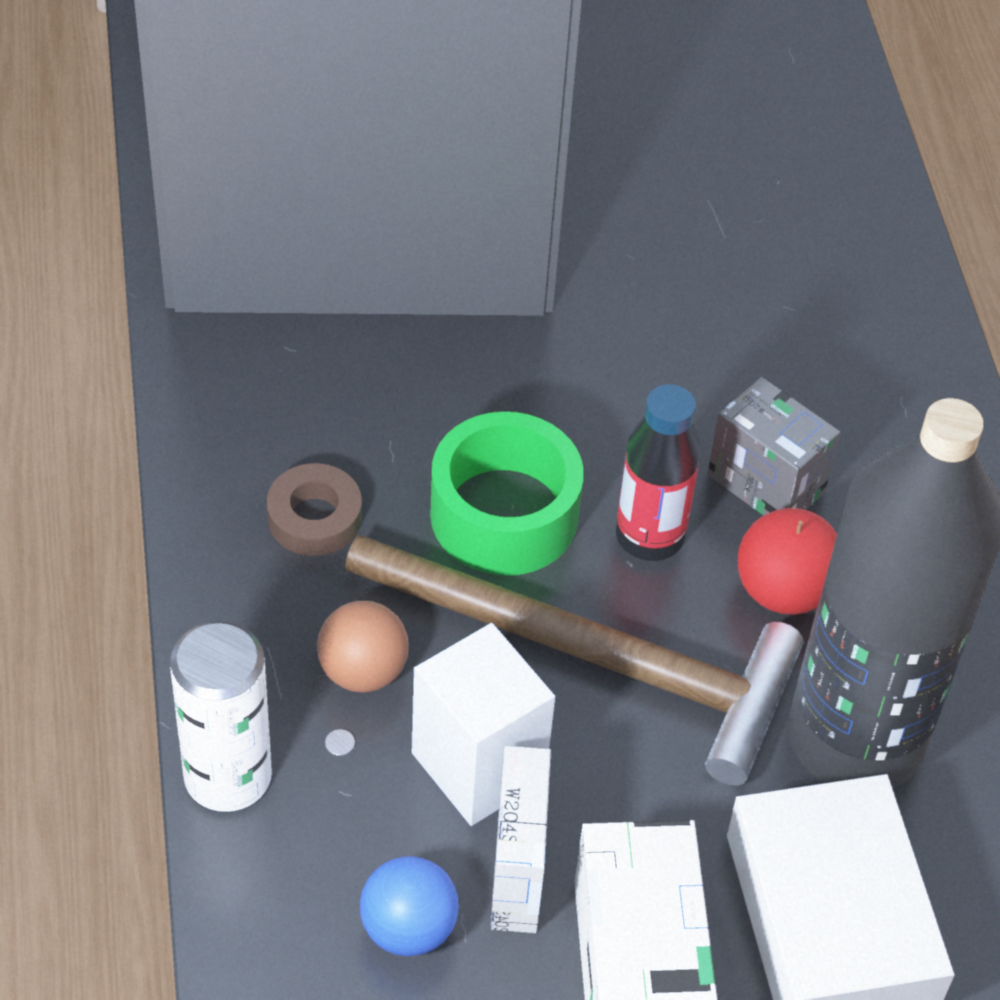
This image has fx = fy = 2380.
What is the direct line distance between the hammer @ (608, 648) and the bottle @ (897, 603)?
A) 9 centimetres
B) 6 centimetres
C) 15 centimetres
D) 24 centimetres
D
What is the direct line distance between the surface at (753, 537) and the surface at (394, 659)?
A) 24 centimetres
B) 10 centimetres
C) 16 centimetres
A
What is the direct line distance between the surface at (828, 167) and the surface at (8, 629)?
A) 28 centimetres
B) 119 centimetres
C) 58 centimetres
B
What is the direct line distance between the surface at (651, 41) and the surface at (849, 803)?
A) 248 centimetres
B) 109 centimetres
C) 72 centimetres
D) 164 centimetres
C
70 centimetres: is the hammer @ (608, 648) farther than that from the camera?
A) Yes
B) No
A
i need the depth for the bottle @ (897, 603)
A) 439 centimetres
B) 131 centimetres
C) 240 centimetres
B
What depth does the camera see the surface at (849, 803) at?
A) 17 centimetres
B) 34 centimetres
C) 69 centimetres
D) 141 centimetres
D
